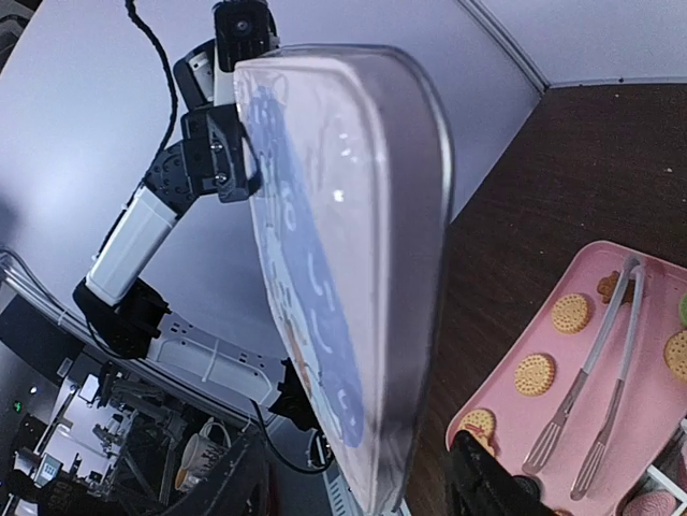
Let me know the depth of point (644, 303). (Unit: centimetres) 28.1 cm
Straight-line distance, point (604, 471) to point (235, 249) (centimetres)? 62.9 cm
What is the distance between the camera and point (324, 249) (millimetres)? 85 mm
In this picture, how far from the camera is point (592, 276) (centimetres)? 35.4 cm
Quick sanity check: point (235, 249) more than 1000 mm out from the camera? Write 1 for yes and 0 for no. 0
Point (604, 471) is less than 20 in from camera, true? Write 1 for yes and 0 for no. 1
